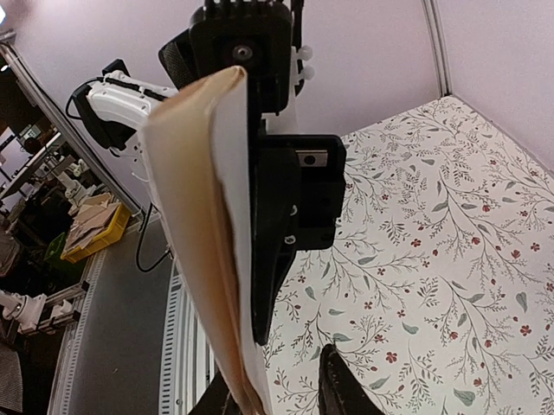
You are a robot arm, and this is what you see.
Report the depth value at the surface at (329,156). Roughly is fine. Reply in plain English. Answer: It's 16 centimetres away.
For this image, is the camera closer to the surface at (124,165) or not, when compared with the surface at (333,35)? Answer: No.
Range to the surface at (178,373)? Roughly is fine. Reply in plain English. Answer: Depth: 46 centimetres.
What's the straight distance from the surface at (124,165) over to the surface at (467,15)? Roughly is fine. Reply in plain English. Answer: ~98 centimetres
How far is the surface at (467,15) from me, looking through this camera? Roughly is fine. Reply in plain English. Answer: 47 centimetres or so.
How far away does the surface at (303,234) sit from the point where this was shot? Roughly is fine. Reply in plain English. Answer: Estimated at 17 centimetres.
